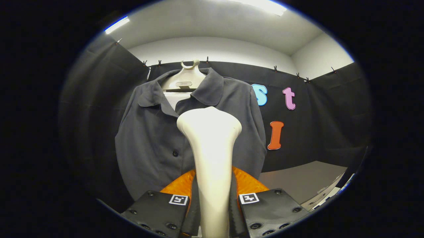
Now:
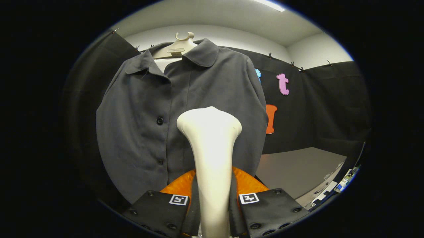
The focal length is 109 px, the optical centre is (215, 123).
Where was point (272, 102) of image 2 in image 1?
[278, 118]
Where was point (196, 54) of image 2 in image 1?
[202, 93]
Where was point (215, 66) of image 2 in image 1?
[221, 103]
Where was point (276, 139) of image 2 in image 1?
[282, 155]
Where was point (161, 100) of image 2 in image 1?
[175, 136]
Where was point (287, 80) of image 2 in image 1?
[293, 94]
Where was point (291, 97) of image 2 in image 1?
[297, 111]
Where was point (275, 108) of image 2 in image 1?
[281, 124]
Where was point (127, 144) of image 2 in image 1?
[146, 168]
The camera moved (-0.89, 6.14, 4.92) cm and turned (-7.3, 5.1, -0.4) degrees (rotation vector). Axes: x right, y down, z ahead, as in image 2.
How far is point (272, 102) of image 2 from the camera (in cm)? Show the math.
In image 1: (278, 118)
Lens distortion: too large to triangulate
Estimated depth ≈ 100.3 cm
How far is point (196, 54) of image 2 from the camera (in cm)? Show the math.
In image 1: (202, 93)
Lens distortion: too large to triangulate
Estimated depth ≈ 19.7 cm
